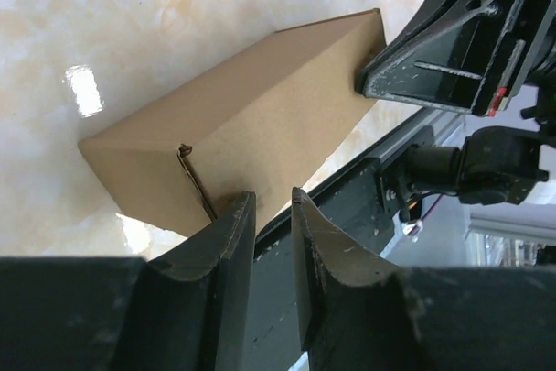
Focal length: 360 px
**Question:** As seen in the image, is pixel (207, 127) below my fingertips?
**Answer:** no

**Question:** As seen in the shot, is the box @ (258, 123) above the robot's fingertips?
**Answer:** yes

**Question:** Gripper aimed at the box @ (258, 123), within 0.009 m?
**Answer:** no

